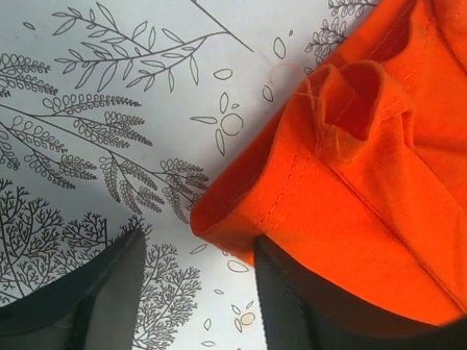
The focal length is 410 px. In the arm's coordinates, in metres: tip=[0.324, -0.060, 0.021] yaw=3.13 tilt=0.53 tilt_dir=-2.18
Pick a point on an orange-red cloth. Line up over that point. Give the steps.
Orange-red cloth: at (393, 174)
Spot straight below the gripper: (191, 235)
Error right in the image ~ 0.070 m
Error up in the image ~ 0.025 m
Image right, in the arm's axes = (cos(yaw), sin(yaw)) = (cos(3.13), sin(3.13)) = (-1.000, 0.012)
Image up, in the arm's axes = (-sin(yaw), cos(yaw)) = (-0.012, -1.000)
Move = error right * image right + error up * image up = 0.070 * (-1.000, 0.012) + 0.025 * (-0.012, -1.000) = (-0.070, -0.024) m
Goal = tip + move = (0.324, -0.060) + (-0.070, -0.024) = (0.254, -0.084) m
Length of the move = sqrt((-0.070)**2 + (-0.024)**2) = 0.074 m
Lined up before moving (within 0.02 m)? 0.074 >= 0.02, so no
